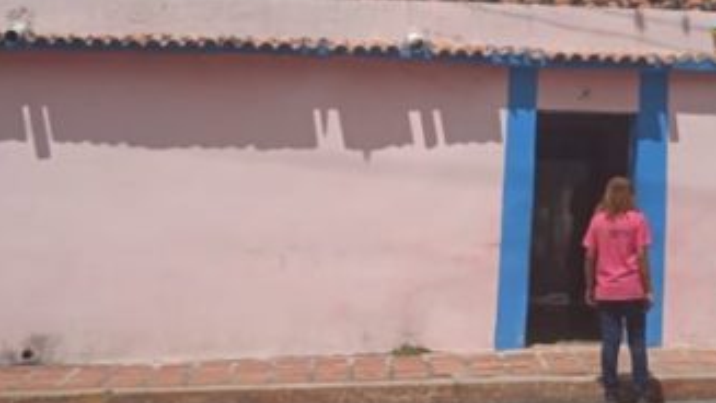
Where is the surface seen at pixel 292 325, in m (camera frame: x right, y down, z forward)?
(-0.52, 0.99, 11.15)

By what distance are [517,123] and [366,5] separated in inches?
61.2

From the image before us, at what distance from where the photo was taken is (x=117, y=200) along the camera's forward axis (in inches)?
439

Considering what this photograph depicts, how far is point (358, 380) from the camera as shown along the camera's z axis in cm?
982

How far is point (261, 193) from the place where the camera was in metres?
11.1

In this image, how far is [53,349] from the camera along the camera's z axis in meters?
11.2

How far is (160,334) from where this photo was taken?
1117 centimetres

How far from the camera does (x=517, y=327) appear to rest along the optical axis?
11.1m

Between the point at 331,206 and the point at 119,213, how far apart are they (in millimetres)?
1679

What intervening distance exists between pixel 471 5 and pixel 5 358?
15.2 feet

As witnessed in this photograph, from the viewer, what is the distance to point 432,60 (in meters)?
10.8

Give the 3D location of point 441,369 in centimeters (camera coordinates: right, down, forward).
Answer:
(63, 126, 1025)

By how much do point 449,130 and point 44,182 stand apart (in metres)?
3.24

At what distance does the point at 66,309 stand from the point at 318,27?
300 cm

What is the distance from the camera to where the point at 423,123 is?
11047mm

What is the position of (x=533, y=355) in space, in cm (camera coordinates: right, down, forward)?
(140, 123, 1081)

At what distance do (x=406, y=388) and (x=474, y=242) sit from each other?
6.52ft

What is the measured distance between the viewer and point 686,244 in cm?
1105
